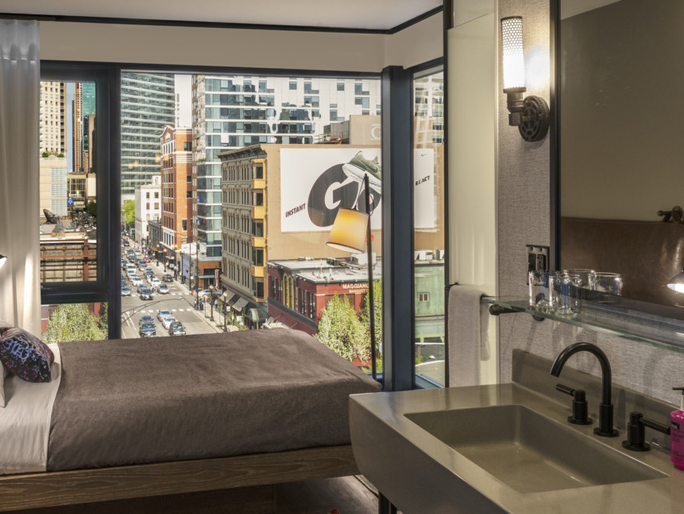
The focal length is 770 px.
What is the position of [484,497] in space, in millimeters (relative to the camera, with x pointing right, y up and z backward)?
(278, -470, -1524)

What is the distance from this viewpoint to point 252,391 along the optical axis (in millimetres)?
3089

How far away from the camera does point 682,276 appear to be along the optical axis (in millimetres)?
1816

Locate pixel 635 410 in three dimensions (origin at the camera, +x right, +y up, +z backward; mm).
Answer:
(722, -377, -1943)

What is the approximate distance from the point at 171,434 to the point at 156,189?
236cm

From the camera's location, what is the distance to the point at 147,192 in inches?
193

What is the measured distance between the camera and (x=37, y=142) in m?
4.45

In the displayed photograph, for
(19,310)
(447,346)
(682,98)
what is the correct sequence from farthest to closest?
1. (19,310)
2. (447,346)
3. (682,98)

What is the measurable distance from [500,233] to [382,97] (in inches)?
105

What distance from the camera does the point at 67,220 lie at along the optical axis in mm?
4713

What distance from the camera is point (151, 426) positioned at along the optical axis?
2.91 meters

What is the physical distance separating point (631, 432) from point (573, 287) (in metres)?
0.41

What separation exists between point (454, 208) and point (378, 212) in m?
1.27

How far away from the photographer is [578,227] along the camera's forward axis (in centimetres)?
224

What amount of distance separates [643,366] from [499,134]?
1029mm

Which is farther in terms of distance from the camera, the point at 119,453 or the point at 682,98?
the point at 119,453

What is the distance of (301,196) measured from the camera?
5176 mm

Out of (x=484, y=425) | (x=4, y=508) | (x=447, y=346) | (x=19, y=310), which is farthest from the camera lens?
(x=19, y=310)

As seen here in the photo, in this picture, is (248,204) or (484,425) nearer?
(484,425)

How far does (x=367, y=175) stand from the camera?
5203 mm

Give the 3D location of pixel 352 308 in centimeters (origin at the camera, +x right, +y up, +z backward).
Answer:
(7, -35, -530)

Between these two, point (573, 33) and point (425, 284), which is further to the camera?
point (425, 284)

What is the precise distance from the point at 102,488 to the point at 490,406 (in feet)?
5.09
